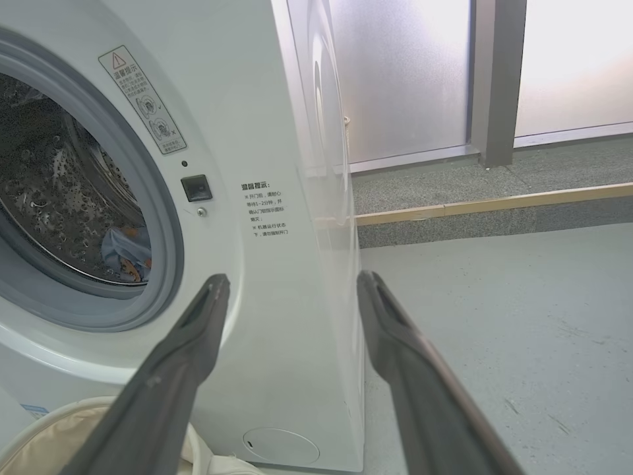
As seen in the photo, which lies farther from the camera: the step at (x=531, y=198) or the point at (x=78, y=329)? The step at (x=531, y=198).
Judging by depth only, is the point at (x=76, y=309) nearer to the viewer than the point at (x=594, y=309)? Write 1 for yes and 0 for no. 1
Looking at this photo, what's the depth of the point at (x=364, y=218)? 973 mm.
